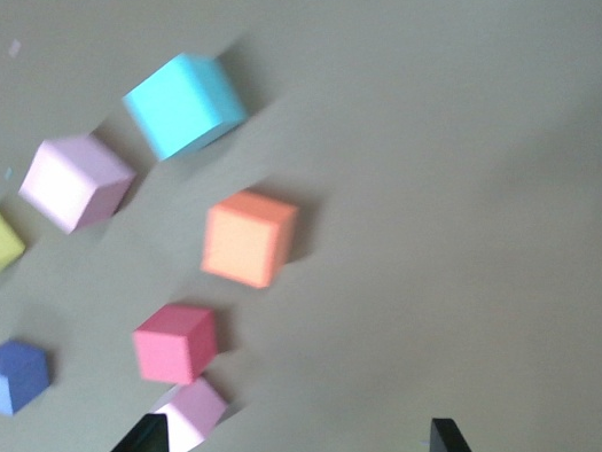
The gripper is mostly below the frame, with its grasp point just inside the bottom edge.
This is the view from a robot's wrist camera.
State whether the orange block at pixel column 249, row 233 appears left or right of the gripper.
left

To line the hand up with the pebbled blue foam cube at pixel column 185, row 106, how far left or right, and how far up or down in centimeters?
left: 10.4; up: 17.8

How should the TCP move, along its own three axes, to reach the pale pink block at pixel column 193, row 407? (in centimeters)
left: 14.4; down: 12.2; forward: 33.2

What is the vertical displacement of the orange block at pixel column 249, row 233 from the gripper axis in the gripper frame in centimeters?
up: 7.6

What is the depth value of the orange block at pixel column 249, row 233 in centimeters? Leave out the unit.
38.5

